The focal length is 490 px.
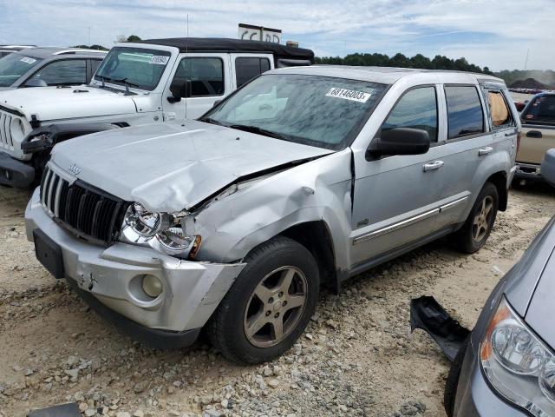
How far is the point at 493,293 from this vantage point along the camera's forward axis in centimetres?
224

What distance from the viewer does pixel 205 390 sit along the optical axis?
109 inches

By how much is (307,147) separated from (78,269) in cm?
156

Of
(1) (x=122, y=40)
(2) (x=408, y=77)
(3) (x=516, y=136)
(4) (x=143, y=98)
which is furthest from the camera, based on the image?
(1) (x=122, y=40)

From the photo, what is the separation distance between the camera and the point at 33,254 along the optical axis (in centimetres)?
435

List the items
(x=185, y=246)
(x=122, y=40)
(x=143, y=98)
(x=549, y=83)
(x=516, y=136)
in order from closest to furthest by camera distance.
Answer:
(x=185, y=246), (x=516, y=136), (x=143, y=98), (x=122, y=40), (x=549, y=83)

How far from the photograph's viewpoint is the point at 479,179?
457cm

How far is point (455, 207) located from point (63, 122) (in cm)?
425

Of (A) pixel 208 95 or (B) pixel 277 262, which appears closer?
(B) pixel 277 262

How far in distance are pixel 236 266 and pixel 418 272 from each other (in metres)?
2.53

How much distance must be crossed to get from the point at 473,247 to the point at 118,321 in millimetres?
3751

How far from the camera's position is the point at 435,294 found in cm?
414

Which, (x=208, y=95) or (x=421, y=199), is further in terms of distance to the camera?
(x=208, y=95)

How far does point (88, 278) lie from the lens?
2568mm

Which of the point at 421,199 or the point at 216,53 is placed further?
the point at 216,53

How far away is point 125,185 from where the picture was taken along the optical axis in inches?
102

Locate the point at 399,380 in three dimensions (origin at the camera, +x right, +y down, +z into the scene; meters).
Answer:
(0.74, 1.04, 2.99)

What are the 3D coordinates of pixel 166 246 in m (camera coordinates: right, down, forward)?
(-0.55, 0.19, 2.45)

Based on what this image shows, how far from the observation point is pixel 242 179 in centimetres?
266

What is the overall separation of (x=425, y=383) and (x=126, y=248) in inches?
75.5

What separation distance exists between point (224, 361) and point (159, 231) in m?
1.01

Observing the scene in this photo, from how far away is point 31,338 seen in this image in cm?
313

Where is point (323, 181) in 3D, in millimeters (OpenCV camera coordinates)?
(275, -165, 2992)
